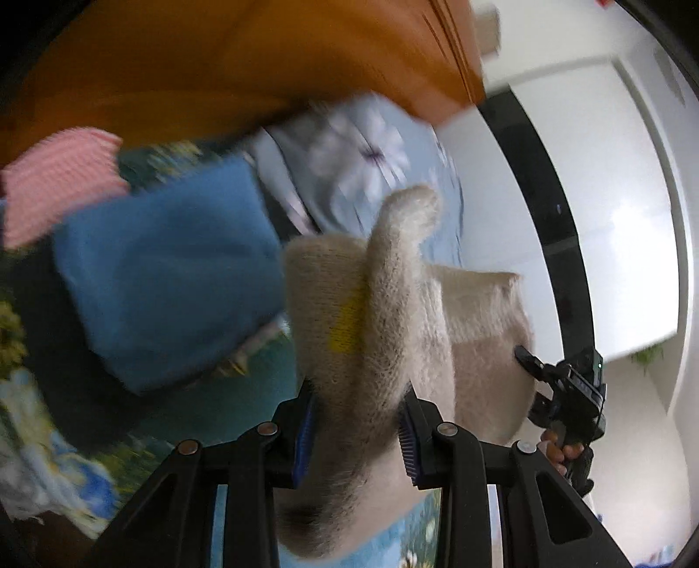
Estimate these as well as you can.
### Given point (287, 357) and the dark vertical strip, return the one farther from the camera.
dark vertical strip

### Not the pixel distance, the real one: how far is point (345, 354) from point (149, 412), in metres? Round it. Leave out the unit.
0.32

